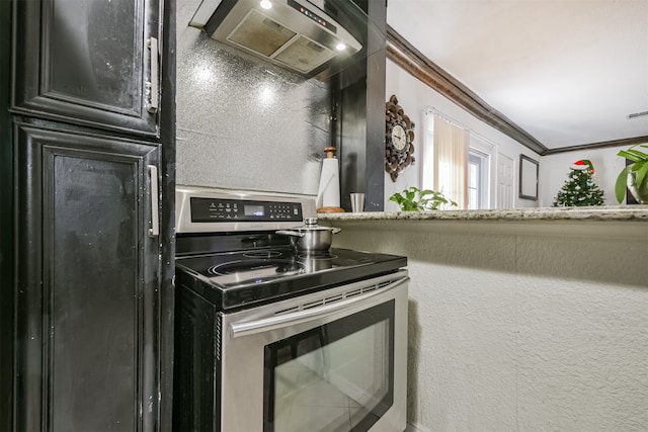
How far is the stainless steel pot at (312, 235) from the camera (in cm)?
103.3
